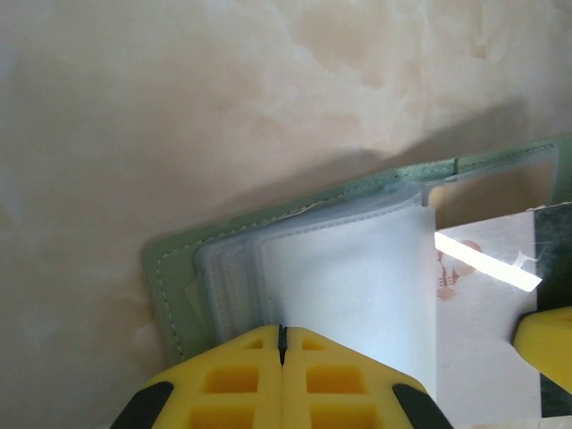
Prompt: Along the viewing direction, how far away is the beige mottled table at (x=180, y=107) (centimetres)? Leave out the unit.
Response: 7.8

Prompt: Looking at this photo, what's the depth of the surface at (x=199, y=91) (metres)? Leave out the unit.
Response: 0.080

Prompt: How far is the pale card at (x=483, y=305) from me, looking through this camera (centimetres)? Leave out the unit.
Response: 11.5

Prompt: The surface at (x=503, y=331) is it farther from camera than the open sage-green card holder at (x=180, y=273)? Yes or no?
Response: yes

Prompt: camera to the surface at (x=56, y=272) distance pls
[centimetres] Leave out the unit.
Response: 7.2

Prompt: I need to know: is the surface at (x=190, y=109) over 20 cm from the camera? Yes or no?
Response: no

